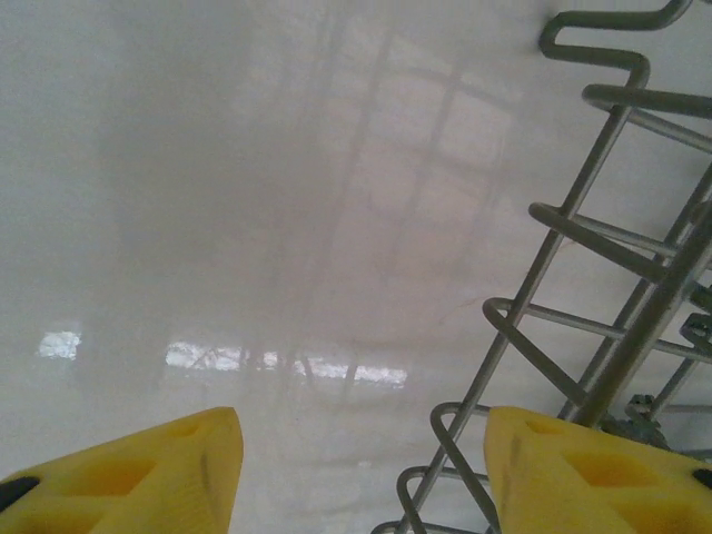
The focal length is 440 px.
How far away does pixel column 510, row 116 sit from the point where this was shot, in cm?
About 13.9cm.
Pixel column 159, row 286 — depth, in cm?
Roughly 12.7cm from the viewpoint.
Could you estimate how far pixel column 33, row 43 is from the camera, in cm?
The camera is 9.4cm from pixel column 33, row 43.
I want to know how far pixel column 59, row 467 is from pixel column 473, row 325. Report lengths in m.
Estimated: 0.142m.
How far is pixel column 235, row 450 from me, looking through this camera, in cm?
Somewhere near 9.1cm.
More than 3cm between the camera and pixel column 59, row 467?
yep
